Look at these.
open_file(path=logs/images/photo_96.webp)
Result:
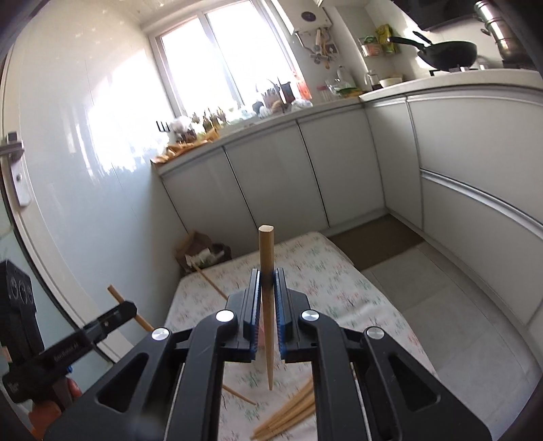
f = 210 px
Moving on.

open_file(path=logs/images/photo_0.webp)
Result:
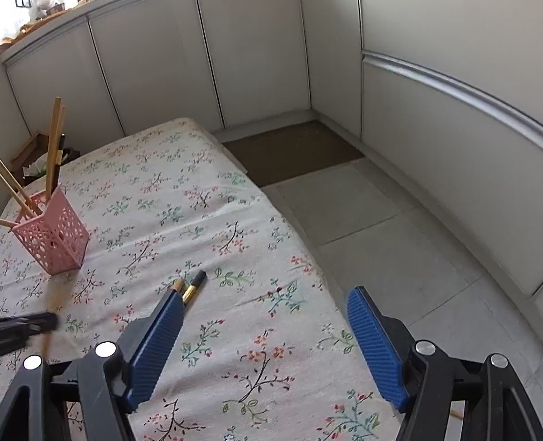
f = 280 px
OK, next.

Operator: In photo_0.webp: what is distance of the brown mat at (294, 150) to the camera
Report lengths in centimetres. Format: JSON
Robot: {"answer_cm": 106.2}
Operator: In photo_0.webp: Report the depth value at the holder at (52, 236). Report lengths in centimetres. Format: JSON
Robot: {"answer_cm": 27.0}
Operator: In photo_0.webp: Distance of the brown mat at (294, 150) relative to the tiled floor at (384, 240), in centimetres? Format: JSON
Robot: {"answer_cm": 53.8}
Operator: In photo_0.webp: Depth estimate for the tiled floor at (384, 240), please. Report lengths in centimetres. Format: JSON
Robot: {"answer_cm": 68.6}
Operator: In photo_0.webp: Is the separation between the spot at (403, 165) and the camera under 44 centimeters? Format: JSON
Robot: {"answer": false}
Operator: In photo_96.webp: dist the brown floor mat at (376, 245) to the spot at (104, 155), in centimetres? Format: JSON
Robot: {"answer_cm": 137.3}
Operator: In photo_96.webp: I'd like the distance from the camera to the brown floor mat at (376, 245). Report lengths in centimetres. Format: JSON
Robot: {"answer_cm": 103.0}
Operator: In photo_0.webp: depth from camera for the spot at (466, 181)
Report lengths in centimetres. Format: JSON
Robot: {"answer_cm": 51.9}
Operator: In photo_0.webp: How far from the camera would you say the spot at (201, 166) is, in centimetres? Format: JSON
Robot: {"answer_cm": 45.1}
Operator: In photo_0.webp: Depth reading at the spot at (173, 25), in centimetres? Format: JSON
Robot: {"answer_cm": 76.6}
